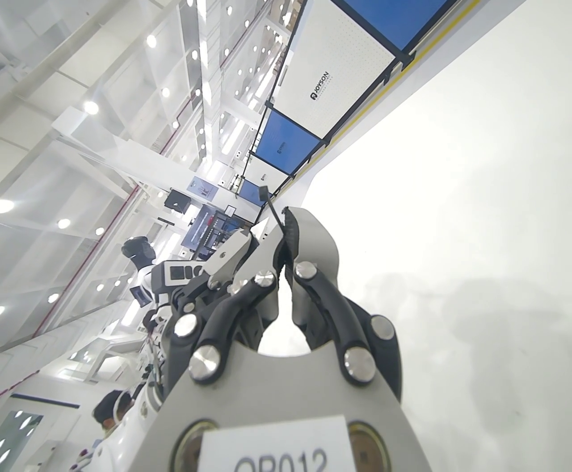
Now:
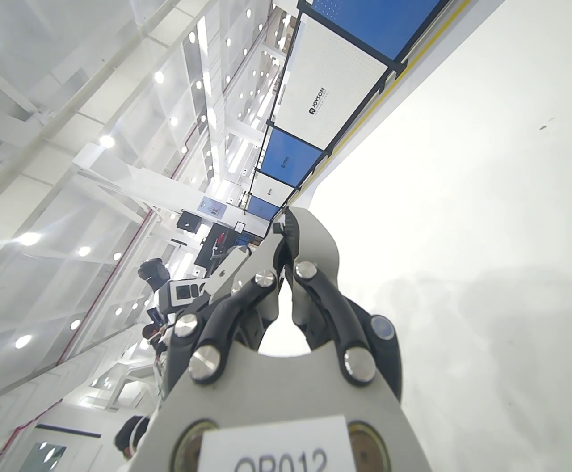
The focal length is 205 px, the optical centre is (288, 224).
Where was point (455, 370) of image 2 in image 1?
[445, 370]
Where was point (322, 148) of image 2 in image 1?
[321, 137]
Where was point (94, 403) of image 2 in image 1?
[73, 375]
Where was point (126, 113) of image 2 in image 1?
[113, 78]
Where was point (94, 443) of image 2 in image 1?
[72, 413]
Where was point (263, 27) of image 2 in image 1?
out of view
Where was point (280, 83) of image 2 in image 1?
[282, 63]
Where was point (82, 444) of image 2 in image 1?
[59, 414]
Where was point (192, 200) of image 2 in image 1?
[182, 179]
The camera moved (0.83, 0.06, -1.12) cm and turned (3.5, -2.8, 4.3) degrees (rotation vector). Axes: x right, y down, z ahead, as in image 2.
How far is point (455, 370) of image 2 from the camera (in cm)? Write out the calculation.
Match in image 1: (445, 370)
Lens distortion: small
With the camera's turn undone = (445, 370) rotated by (-3.5, 2.8, -4.3) degrees = (482, 383)
Parallax in x = 482 − 455 = 27 px
Pixels from centre = 482 − 288 = 194 px
Depth = (focal length × move right − pixels from centre × move ahead) ÷ parallax = (205 × 0.83 − 194 × (-1.12)) ÷ 27 = (170.15 − (-217.28)) ÷ 27 = 387.43 ÷ 27 = 14.3 cm
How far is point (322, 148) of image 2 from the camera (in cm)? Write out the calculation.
Match in image 1: (321, 137)
Lens distortion: small
With the camera's turn undone = (321, 137) rotated by (-3.5, 2.8, -4.3) degrees = (324, 148)
Parallax in x = 324 − 322 = 2 px, too small to triangulate
Estimated depth ≈ 298.1 cm
